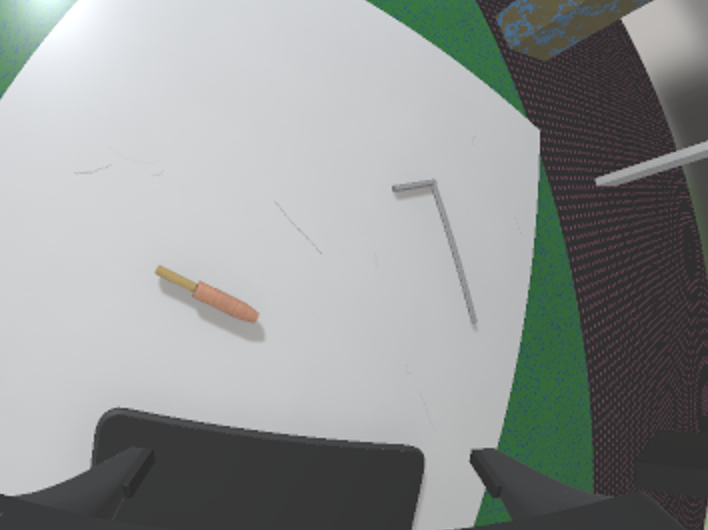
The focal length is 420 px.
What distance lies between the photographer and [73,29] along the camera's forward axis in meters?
0.148

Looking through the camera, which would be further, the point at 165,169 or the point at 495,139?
the point at 495,139

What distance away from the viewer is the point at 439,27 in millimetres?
278

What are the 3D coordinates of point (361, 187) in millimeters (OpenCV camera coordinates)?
(4, -40, 210)

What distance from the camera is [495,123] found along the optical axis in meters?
0.280

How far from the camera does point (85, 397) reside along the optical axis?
0.131 metres

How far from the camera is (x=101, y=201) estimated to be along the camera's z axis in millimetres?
147

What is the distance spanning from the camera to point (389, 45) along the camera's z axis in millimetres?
243

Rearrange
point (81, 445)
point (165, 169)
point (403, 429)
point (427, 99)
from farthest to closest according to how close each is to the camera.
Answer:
point (427, 99), point (403, 429), point (165, 169), point (81, 445)

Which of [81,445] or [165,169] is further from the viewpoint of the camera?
[165,169]

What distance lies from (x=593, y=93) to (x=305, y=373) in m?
2.775

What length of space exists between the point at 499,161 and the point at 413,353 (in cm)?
15.1

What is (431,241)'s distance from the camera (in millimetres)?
227

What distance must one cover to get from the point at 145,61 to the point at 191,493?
0.194 m

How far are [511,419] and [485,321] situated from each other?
6.8 cm

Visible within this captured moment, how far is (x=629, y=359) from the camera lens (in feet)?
6.076

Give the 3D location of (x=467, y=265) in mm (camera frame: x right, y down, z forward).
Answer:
(66, -1, 238)
